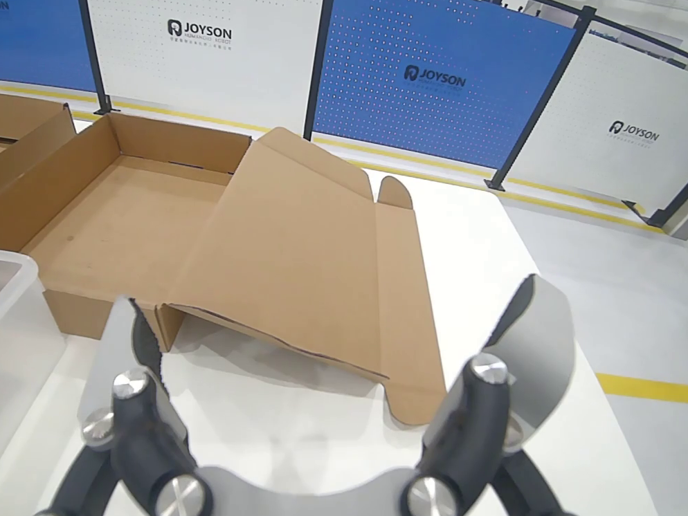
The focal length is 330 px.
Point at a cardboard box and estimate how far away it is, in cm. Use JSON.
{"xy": [284, 249], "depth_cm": 34.9}
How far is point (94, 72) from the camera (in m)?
2.173
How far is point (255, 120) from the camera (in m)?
2.369
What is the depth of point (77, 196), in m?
0.423
